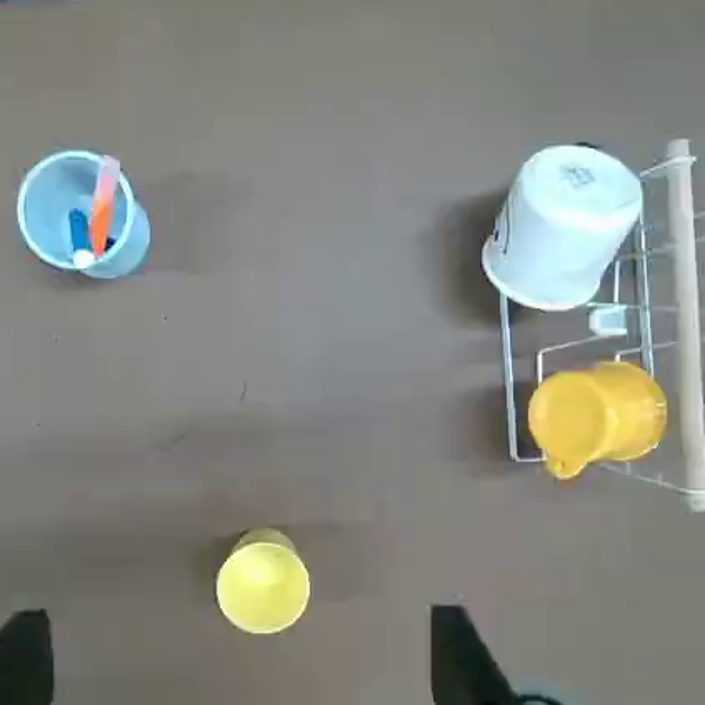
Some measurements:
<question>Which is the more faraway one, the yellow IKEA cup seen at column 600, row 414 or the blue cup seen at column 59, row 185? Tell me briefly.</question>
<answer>the blue cup</answer>
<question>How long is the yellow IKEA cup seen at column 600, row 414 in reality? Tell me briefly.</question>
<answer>I'd put the yellow IKEA cup seen at column 600, row 414 at 10 cm.</answer>
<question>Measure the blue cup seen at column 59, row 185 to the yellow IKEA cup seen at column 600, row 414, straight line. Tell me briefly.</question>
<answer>I get 44 cm.</answer>
